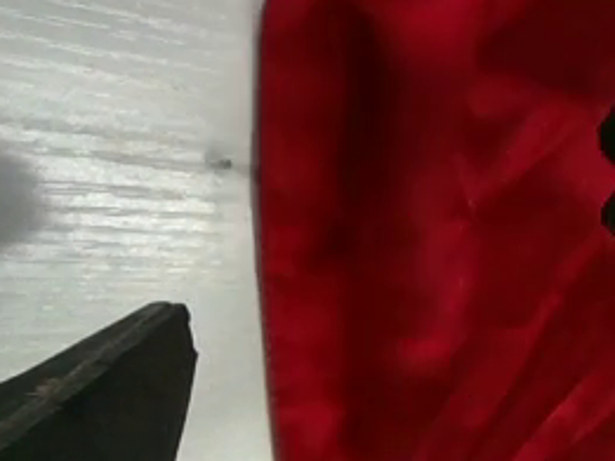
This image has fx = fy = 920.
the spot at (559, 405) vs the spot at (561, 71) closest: the spot at (561, 71)
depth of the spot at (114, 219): 0.174 m
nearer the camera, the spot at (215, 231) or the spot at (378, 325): the spot at (215, 231)
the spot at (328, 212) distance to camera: 0.203 m
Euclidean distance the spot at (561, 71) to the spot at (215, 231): 0.102 m
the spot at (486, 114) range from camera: 0.219 m
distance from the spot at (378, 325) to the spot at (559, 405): 0.100 m
